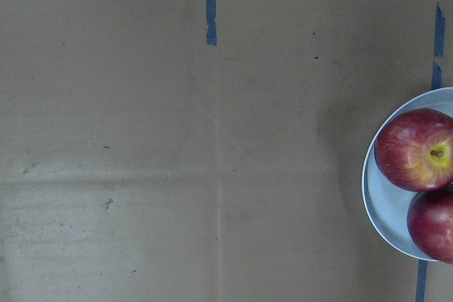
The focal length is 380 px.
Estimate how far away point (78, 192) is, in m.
0.416
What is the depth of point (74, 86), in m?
0.397
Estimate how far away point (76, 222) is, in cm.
42.2
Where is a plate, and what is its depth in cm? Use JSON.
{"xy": [387, 201], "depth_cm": 41.2}
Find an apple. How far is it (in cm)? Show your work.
Location: (422, 147)
Endpoints: (392, 120), (452, 180)
Size in the image = sqrt((452 - 392)^2 + (180 - 120)^2) = 85 px
True size ≈ 7.6 cm
Distance = focal length * true size / size in the image = 380 * 7.6 / 85 = 34.0 cm
